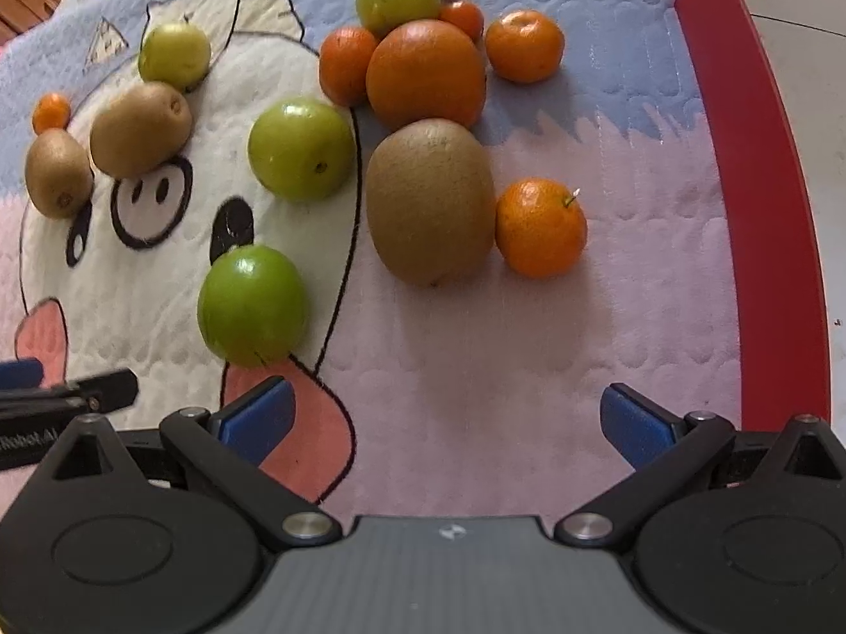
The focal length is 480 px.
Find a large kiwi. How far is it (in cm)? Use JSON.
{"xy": [430, 202], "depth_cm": 16.6}
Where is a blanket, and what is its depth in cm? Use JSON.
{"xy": [513, 330], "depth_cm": 19.6}
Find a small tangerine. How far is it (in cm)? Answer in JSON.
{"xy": [542, 227], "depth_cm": 17.6}
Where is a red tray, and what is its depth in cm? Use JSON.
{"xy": [763, 176], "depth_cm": 15.6}
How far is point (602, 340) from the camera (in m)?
0.190
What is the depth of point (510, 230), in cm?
18.0
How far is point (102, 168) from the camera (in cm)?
22.0
